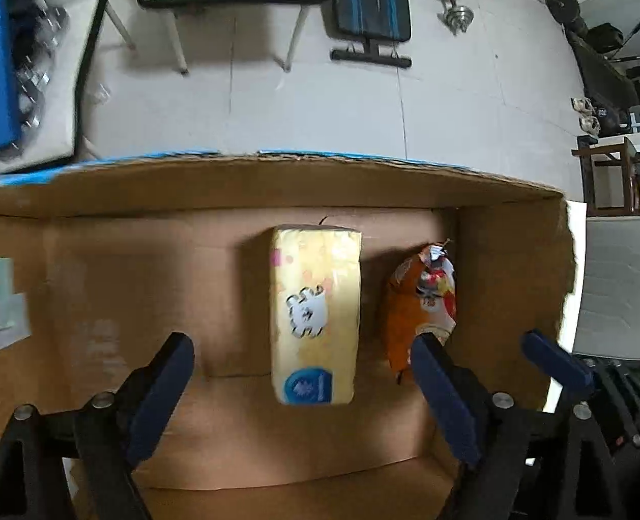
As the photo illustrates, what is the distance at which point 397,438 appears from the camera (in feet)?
0.808

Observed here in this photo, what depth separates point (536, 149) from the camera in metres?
1.207

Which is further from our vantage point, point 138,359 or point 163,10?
point 163,10

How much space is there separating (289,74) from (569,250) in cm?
96.9

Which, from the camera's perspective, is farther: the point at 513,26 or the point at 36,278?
the point at 513,26

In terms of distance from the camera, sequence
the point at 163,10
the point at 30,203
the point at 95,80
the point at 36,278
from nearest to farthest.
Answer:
the point at 30,203 → the point at 36,278 → the point at 163,10 → the point at 95,80

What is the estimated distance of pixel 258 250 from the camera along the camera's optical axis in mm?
206

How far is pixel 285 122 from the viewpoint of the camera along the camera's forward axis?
0.894 metres

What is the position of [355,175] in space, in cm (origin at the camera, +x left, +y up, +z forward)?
(-1.5, 3.5, 12.6)

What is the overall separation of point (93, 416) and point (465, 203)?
0.755 ft

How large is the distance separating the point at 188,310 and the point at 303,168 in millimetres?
137

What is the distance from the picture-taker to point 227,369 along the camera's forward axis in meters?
0.209

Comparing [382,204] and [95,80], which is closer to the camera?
[382,204]

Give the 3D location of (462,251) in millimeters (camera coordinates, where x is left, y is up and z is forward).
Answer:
(-114, 6, 233)

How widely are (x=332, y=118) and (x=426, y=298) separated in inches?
34.82

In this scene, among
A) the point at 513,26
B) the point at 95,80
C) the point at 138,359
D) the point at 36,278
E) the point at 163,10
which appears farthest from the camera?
the point at 513,26

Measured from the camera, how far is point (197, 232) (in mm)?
193

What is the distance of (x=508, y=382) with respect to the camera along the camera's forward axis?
177mm

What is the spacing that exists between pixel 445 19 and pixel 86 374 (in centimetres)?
155.9

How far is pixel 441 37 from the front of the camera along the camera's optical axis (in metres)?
1.003

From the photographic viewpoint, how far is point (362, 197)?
0.586 feet

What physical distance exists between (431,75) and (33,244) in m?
1.279

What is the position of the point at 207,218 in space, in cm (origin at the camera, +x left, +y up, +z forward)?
(7.3, 2.7, 19.3)
